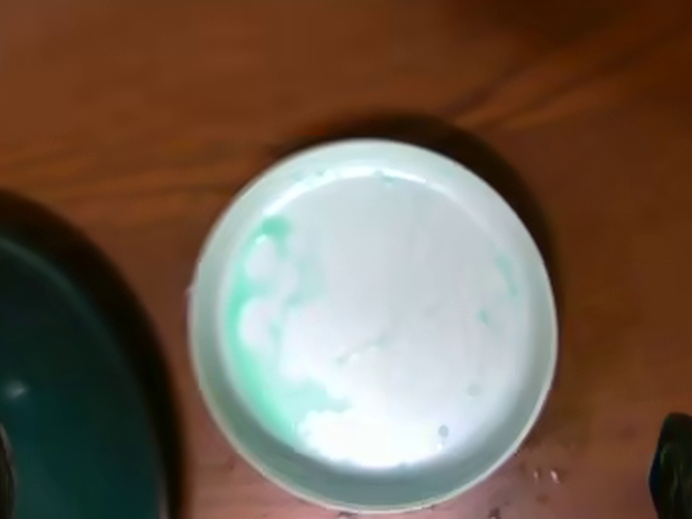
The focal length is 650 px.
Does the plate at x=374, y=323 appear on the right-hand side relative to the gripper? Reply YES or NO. YES
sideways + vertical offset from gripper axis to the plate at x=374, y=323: right 2.7 cm, down 11.3 cm
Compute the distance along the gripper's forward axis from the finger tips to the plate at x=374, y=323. 22.1 cm
